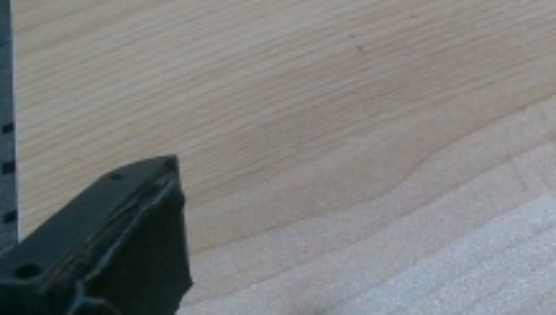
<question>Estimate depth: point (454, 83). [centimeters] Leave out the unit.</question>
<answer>14.6</answer>
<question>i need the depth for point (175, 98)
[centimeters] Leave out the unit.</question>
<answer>17.1</answer>
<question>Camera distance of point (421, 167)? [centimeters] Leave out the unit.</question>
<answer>13.7</answer>
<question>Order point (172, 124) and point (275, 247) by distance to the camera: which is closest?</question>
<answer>point (275, 247)</answer>
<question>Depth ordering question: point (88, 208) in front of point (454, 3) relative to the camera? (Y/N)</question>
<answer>Y</answer>
